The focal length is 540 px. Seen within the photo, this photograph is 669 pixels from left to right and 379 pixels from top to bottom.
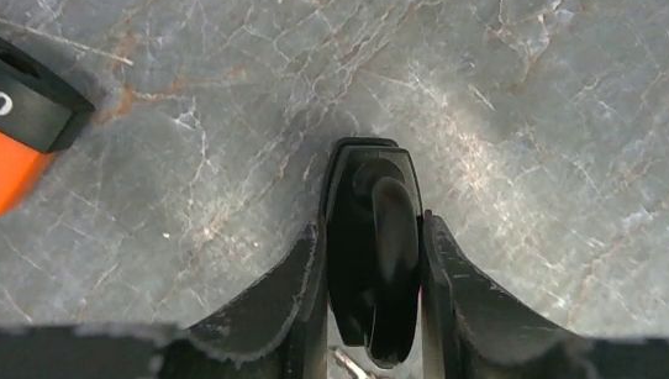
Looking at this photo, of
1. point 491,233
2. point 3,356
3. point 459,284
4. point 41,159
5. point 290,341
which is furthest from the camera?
point 491,233

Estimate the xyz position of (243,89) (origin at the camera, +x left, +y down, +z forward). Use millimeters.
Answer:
(29, -33, 179)

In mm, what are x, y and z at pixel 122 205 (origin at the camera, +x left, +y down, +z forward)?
(69, 5, 183)

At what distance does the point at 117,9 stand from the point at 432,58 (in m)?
0.103

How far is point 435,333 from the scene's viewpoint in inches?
3.96

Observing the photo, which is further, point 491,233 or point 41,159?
point 491,233

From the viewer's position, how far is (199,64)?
6.97 inches

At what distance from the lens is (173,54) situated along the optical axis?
17.6 cm

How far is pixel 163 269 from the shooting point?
18.7cm

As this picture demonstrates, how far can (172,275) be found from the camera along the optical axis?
187 millimetres

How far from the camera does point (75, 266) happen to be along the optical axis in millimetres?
185

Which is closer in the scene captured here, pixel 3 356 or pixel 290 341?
pixel 3 356

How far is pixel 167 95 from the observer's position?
0.178 m

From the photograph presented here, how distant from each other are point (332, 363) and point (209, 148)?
0.087m

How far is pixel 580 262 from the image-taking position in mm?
195

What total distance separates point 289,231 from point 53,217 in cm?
7.6

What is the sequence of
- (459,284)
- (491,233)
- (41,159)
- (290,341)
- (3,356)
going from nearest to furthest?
(3,356)
(290,341)
(459,284)
(41,159)
(491,233)

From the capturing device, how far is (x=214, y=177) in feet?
0.601

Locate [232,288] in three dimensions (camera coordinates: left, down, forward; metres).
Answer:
(0.034, 0.034, 0.189)

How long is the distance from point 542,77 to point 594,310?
92mm

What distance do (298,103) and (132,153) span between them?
5.6 cm

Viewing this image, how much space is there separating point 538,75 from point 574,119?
0.021 m
